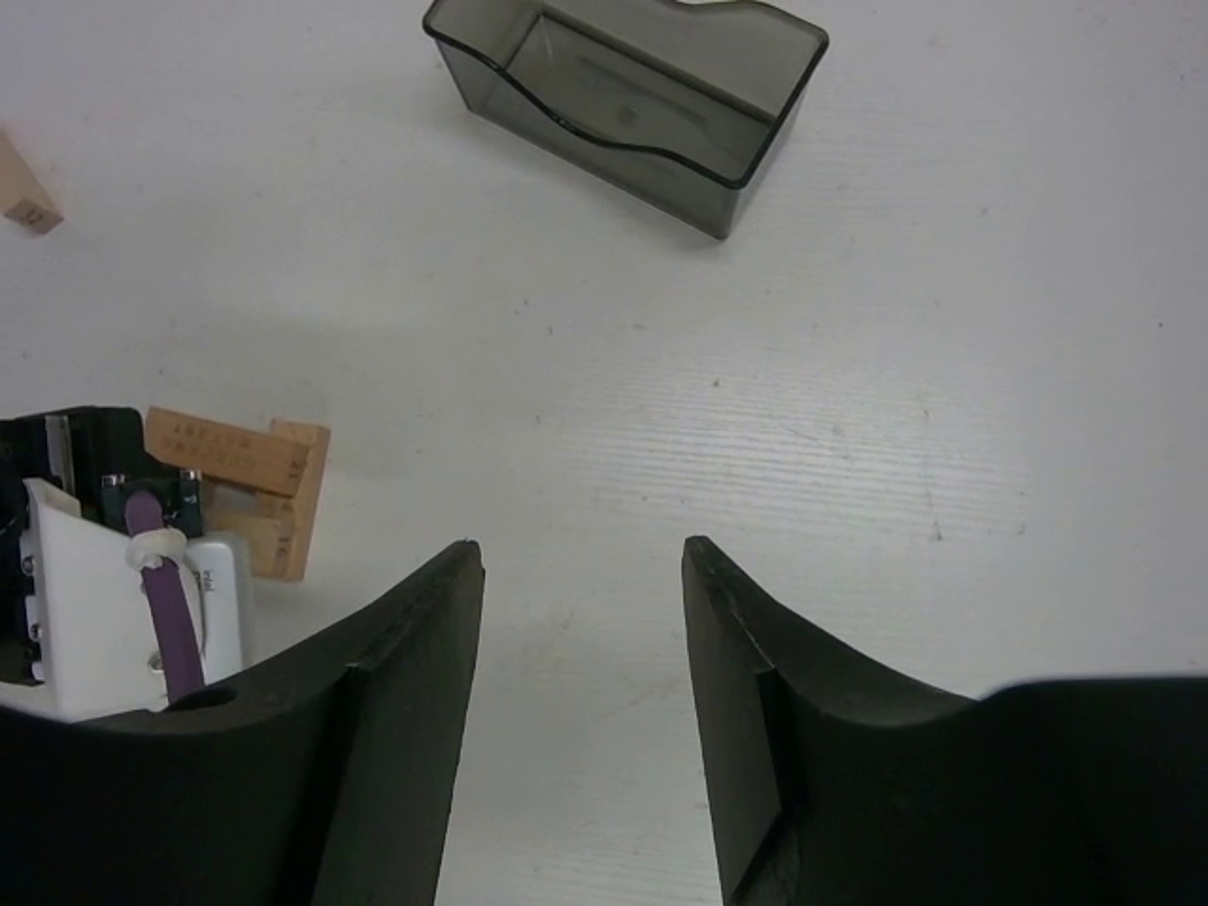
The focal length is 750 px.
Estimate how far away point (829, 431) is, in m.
0.35
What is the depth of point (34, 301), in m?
0.39
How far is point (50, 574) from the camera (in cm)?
17.6
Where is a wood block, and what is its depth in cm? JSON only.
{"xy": [257, 461], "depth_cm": 33.7}
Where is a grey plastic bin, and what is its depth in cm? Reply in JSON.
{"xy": [669, 99], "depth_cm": 37.2}
